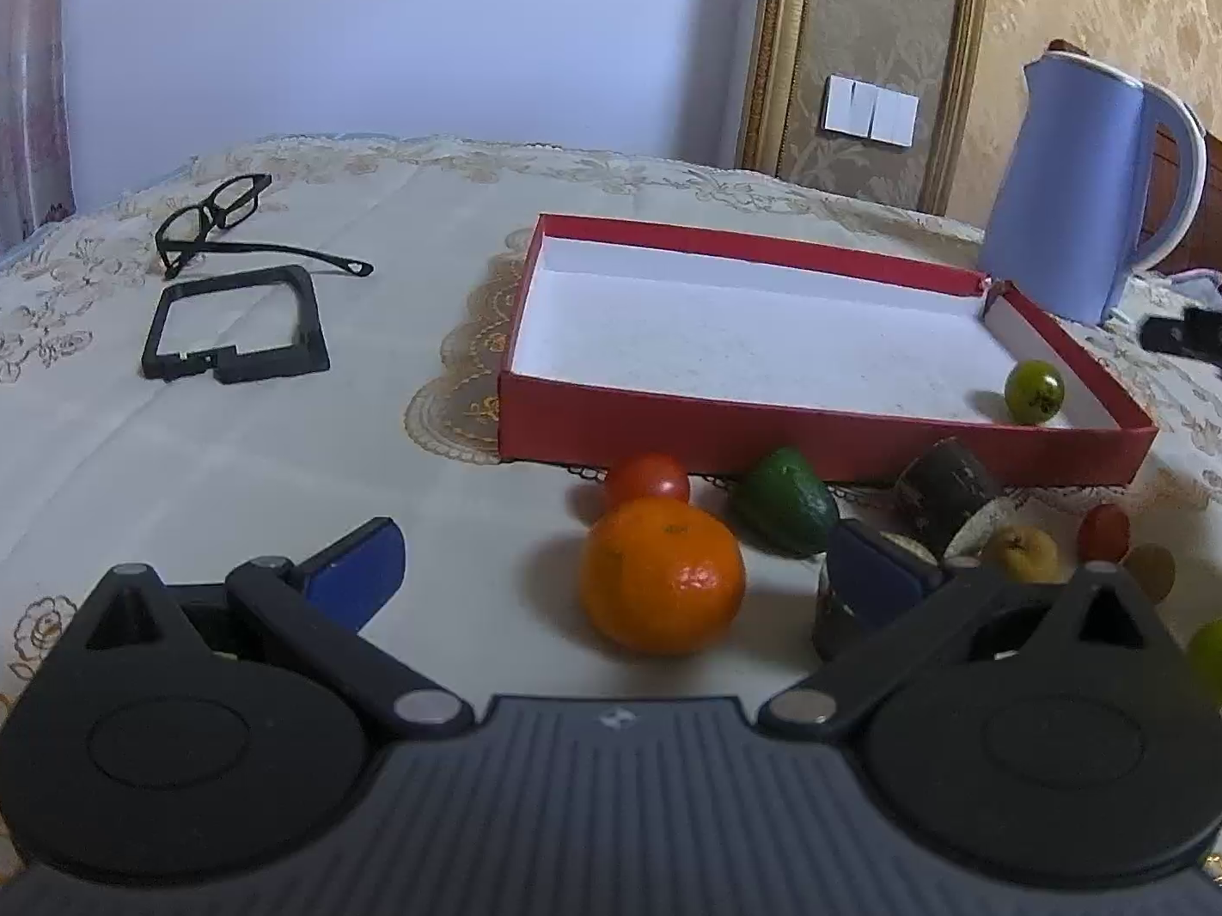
Taking the small yellow fruit at (1021, 552) as the fixed target, in which direction, right or left, must the green avocado travel within the frame?
=> right
The small yellow fruit at (1021, 552) is the target. Which way does the red tomato at (646, 479) have to move in the image to reach it, right or left?
=> right
Is the orange at (663, 575) too wide for the jaws at an opening of 6 cm? Answer yes or no.
=> no
to bring the red box at (808, 437) to the orange at (663, 575), closer to camera or farther from camera?
=> closer
